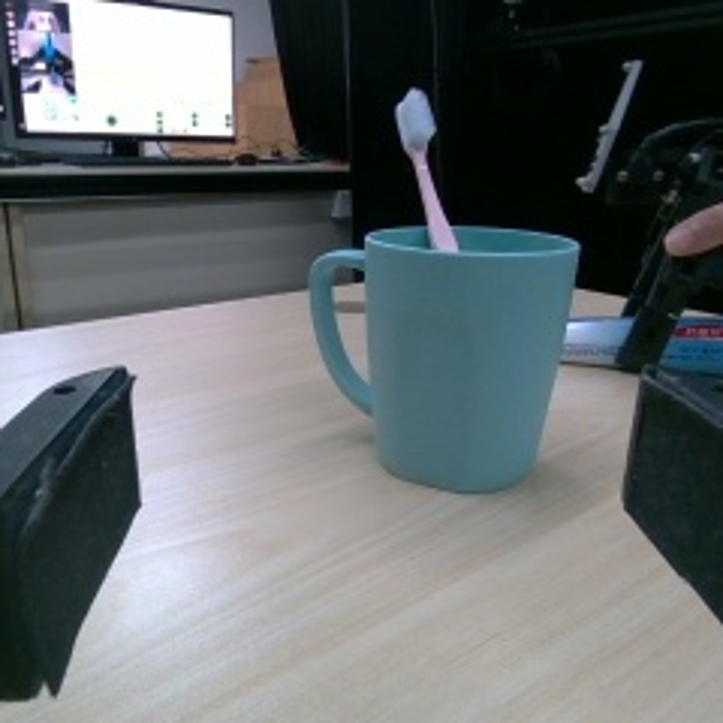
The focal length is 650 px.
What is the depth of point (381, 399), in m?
0.28
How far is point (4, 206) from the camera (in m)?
1.33
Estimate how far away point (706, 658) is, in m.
0.18
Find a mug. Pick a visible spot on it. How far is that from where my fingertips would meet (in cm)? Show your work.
Where the fingertips would meet: pixel (376, 399), depth ≈ 11.2 cm
Mug: pixel (462, 353), depth ≈ 24.9 cm
Ahead = object depth - fingertip depth = 24.9 - 11.2 = 13.7 cm
Right of the fingertips ≈ 4.6 cm
Down from the fingertips ≈ -0.9 cm
Straight-line distance = sqrt(ahead^2 + right^2 + down^2) = sqrt(13.7^2 + 4.6^2 + (-0.9)^2) = 14.5 cm
